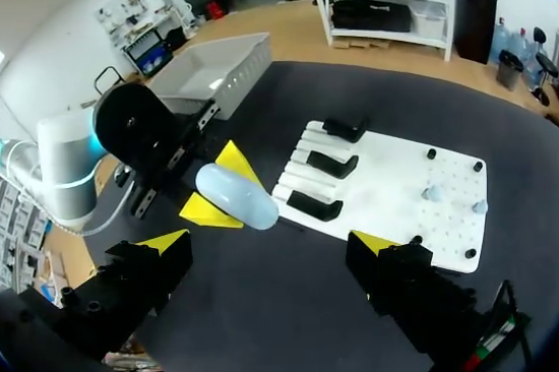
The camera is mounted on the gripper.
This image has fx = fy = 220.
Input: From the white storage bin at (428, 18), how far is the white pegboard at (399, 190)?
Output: About 1812mm
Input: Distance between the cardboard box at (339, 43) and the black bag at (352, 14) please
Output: About 315mm
